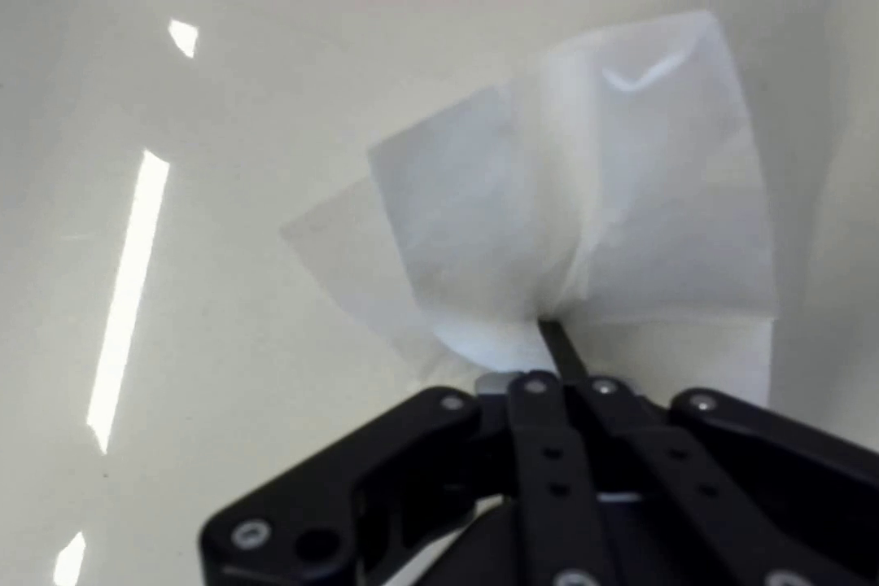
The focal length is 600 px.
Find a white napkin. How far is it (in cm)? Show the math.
Pixel: (570, 192)
Opposite edges: (323, 285), (766, 200)
Size in the image = √((766 - 323)² + (285 - 200)²) = 451 px
Actual size ≈ 12.3 cm
Depth = focal length · actual size / size in the image = 600 · 12.3 / 451 = 16.4 cm
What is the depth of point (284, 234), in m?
0.175
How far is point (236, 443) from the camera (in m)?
0.195
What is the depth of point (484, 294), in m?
0.169
